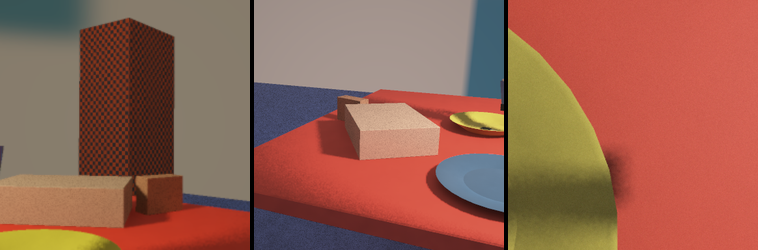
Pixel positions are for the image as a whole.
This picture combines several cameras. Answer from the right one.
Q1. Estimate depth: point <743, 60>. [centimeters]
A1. Point <743, 60> sits about 17.9 centimeters away.

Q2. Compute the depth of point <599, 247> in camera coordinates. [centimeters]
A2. 15.7 centimeters, roughly.

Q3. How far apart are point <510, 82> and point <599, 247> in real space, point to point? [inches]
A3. Around 2.9 inches, point to point.

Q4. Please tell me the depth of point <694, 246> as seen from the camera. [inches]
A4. Looks like 7.4 inches.

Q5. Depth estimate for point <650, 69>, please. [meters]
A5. I'd estimate 0.173 meters.

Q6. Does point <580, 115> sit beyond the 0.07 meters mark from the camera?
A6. Yes

